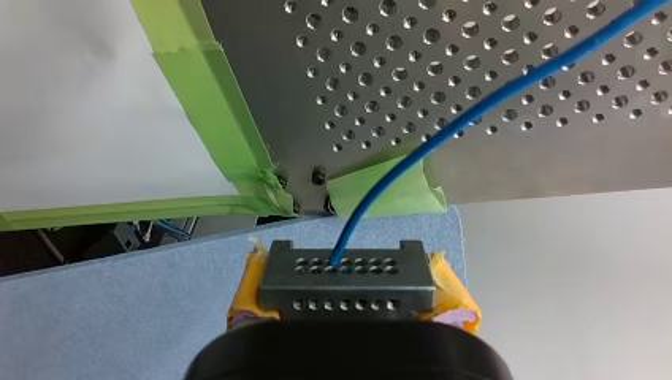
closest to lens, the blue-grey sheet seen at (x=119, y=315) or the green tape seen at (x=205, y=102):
The green tape
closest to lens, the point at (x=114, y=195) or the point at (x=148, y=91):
The point at (x=148, y=91)
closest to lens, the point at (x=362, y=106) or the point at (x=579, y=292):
The point at (x=362, y=106)
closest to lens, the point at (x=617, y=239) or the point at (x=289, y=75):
The point at (x=289, y=75)
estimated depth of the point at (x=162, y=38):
28 cm
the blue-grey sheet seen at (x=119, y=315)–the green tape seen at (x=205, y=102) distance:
23 cm
